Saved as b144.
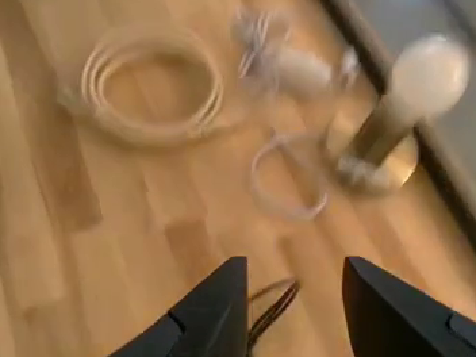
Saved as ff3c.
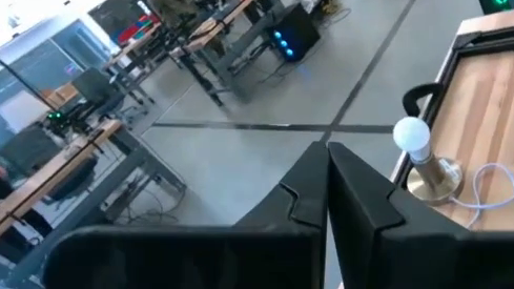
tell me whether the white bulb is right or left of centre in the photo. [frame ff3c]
Right
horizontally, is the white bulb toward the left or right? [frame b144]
Right
